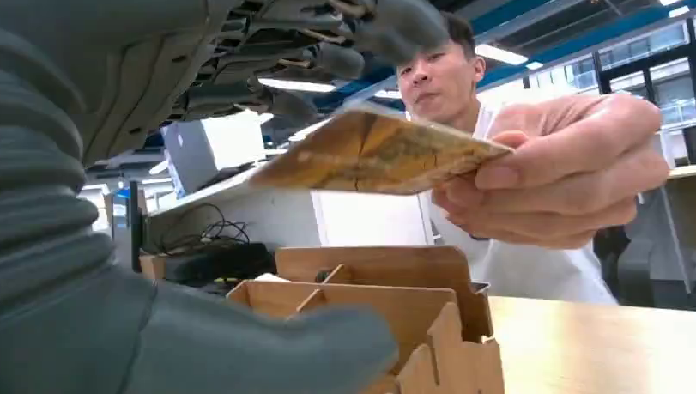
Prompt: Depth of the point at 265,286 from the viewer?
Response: 11.1 in

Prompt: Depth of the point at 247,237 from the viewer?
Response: 36.8 in

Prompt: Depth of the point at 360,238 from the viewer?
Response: 19.3 in

